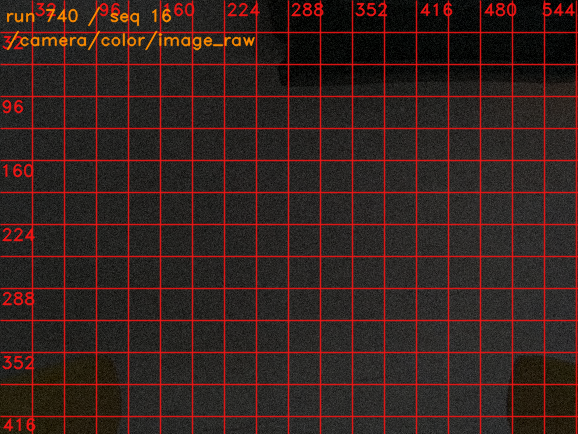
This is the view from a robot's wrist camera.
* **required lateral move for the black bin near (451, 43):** right
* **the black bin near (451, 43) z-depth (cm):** 16.1
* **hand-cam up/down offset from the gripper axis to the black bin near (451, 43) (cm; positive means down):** -4.3
